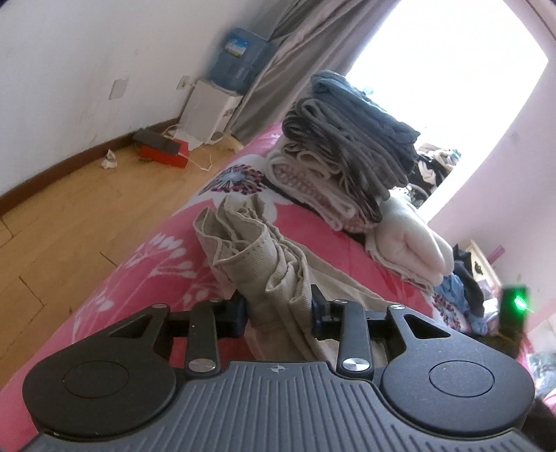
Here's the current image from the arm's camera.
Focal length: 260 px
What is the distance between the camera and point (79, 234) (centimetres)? Approximately 64.0cm.
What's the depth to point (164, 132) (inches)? Approximately 51.6in.
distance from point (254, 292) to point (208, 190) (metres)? Approximately 0.311m.
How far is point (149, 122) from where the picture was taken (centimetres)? Approximately 115.0cm.
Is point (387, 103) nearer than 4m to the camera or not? Yes.
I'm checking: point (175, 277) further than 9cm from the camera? Yes.
